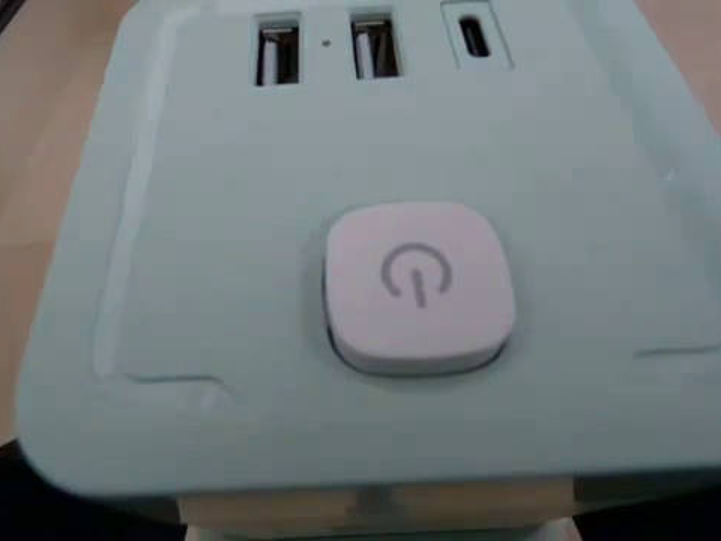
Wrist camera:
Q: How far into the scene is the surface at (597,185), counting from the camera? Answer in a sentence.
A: The range from the camera to the surface at (597,185) is 6.6 centimetres.
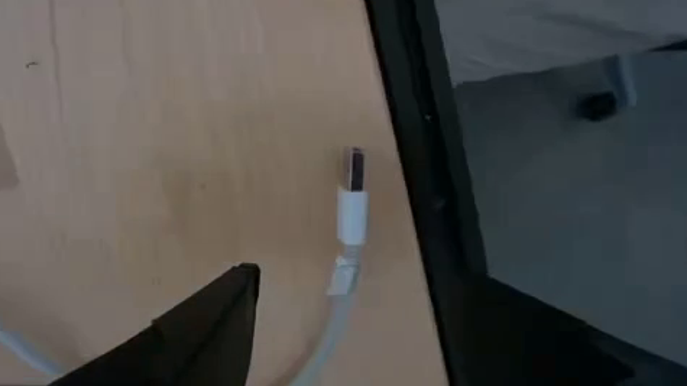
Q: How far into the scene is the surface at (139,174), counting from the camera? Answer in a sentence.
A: The range from the camera to the surface at (139,174) is 14.3 centimetres.
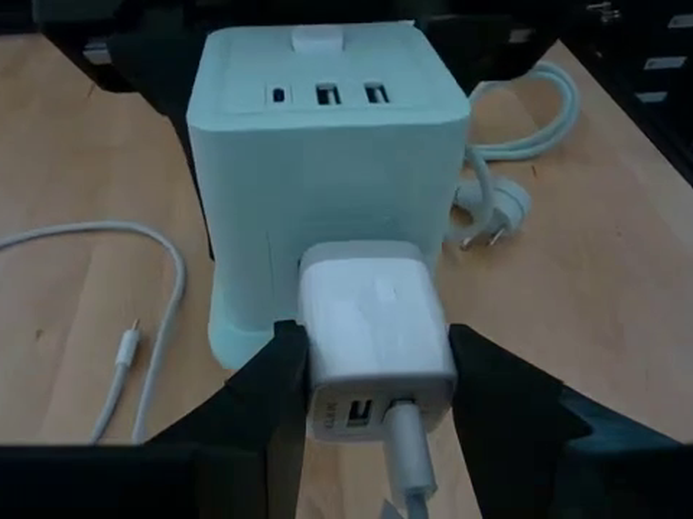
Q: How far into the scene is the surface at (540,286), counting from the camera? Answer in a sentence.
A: The range from the camera to the surface at (540,286) is 25.7 centimetres.
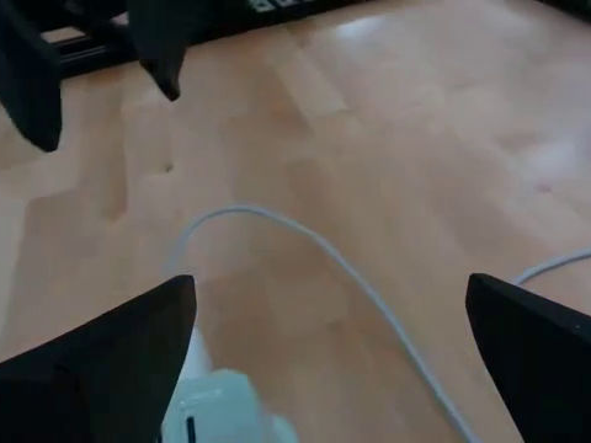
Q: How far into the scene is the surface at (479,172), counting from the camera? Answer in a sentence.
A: The range from the camera to the surface at (479,172) is 30.2 centimetres.
